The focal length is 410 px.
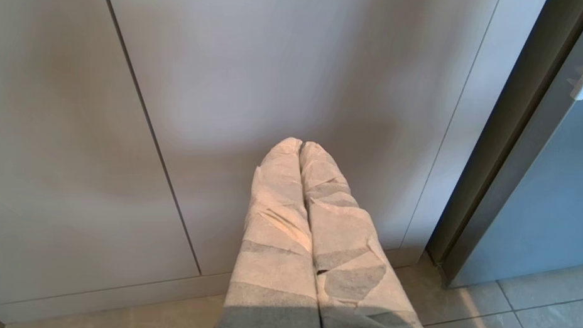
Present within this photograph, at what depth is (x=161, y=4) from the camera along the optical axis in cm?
42.5

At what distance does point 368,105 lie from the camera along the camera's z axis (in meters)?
0.606

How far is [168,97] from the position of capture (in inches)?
20.22

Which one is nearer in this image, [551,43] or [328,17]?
[328,17]

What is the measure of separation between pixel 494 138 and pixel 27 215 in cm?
78.6

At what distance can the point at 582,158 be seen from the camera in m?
0.677

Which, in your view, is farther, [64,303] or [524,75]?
[64,303]

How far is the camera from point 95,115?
1.659ft

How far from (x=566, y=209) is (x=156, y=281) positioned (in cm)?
82.1

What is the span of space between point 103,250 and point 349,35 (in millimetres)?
569

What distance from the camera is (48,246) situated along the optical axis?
686 mm

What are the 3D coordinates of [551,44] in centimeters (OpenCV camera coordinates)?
(34.7, -16.0, 58.7)

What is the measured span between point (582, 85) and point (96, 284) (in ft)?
2.924

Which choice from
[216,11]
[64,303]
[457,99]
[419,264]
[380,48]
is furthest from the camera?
[419,264]

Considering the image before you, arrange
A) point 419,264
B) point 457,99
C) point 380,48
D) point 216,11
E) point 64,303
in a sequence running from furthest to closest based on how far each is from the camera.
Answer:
1. point 419,264
2. point 64,303
3. point 457,99
4. point 380,48
5. point 216,11

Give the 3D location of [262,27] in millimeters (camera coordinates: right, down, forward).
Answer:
(-36, -155, 473)

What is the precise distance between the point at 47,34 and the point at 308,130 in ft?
1.156

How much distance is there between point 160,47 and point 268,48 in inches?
4.92

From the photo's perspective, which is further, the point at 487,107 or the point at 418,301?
the point at 418,301

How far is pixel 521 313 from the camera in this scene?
0.988 metres

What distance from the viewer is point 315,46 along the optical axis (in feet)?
1.672

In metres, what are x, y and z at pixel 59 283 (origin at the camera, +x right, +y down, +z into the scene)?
(-0.468, 0.239, 0.787)

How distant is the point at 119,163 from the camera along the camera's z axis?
22.65 inches
